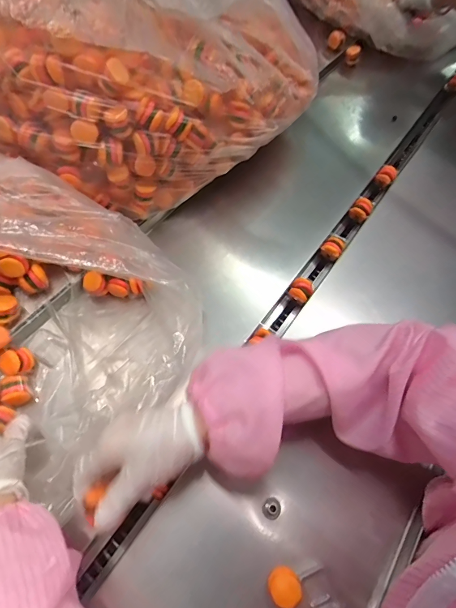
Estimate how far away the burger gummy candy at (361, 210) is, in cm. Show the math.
Edge pixels: (369, 199), (353, 220)
True span ≈ 4.7 cm
Span in the image = √((369 − 353)² + (220 − 199)²) = 26 px
Focal length ≈ 350 px
Distance = focal length × true span / span in the image = 350 × 4.7 / 26 = 63.3 cm
